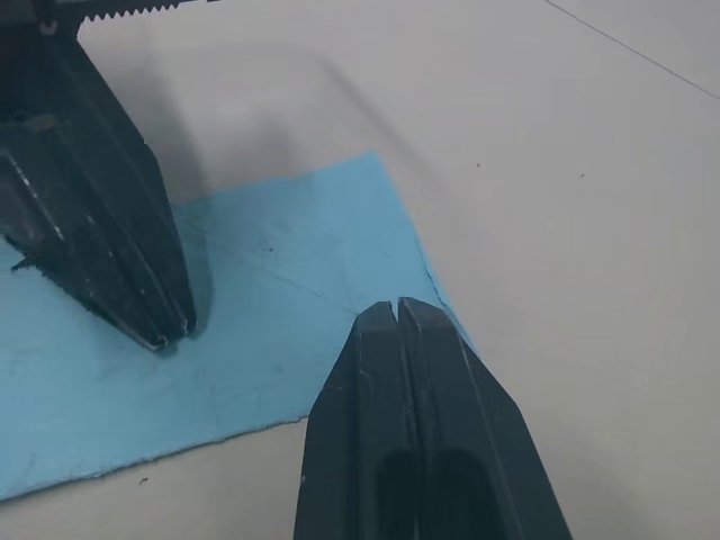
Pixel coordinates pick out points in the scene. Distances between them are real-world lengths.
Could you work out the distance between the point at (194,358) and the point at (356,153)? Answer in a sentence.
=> It's about 8.4cm.
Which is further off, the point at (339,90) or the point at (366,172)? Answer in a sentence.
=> The point at (339,90) lies farther out.
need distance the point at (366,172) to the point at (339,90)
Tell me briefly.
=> About 5.4cm, straight-line.
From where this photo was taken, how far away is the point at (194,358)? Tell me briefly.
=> Somewhere near 9.6cm.
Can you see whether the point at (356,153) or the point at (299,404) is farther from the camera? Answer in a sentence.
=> The point at (356,153) is more distant.
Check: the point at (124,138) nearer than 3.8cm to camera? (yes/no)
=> no
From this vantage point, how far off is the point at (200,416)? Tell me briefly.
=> 8.8cm from the camera.
